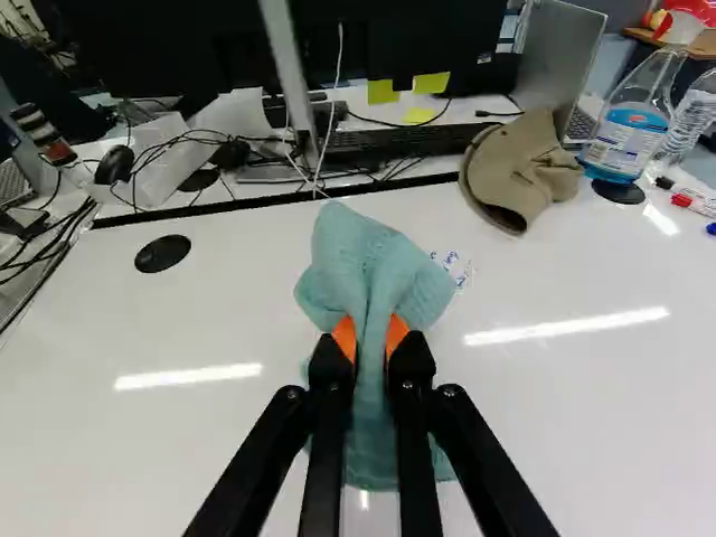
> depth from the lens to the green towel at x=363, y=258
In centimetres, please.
About 16.3 cm from the camera.
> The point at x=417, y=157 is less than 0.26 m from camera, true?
no
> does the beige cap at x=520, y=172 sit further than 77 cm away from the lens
no
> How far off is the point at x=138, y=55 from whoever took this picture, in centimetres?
44.7 cm.
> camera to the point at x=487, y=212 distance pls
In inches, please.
18.5 in or so.
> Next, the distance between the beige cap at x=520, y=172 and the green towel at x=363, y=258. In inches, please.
About 18.1 in.
